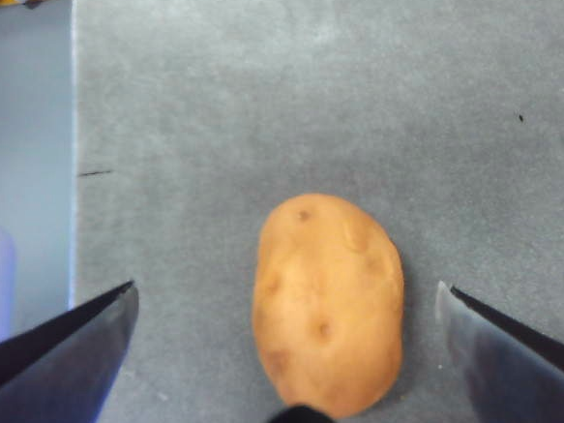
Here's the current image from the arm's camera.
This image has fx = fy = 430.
[request] Give the 3D distance separating the spot at (200, 288) and the potato at (327, 302). [mm]
[reply] approximately 85 millimetres
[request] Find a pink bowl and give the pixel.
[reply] no pink bowl in view
[request] what is distance of the spot at (228, 56) to the camera
[mm]
[reply] approximately 263 millimetres
[request] In this picture, how far from the camera is the spot at (441, 96) in mm?
[reply] approximately 243 millimetres
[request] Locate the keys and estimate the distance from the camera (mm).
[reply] no keys in view
[request] What's the as-the-crow-flies distance from the grey table at (270, 94) to the spot at (288, 149) in mm?
[reply] approximately 38 millimetres
